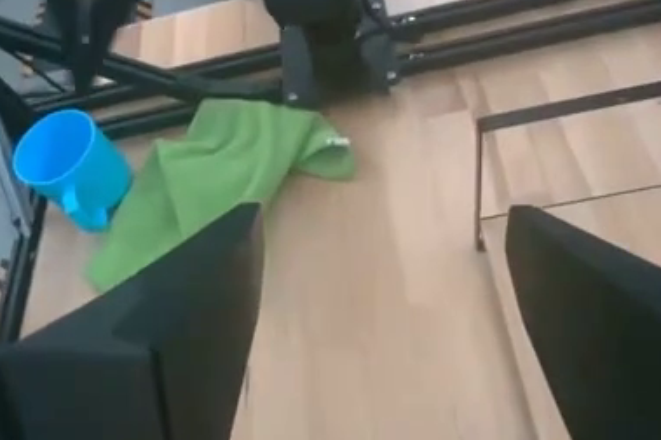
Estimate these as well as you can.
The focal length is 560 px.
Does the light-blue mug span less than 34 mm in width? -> Nope.
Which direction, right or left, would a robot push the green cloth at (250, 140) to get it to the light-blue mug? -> Left.
